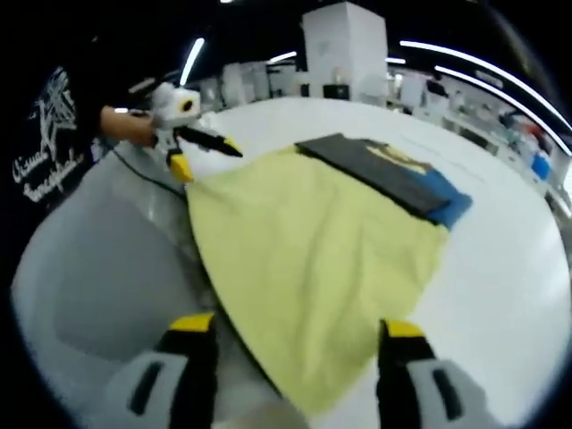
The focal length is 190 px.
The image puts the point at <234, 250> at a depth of 19.7 cm.
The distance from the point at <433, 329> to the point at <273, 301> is 14.3 cm.
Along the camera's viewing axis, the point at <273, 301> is 15.2 cm out.
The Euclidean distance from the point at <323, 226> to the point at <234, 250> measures 10.1 cm.
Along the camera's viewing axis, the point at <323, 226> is 20.4 cm out.
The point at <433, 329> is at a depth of 10.8 cm.
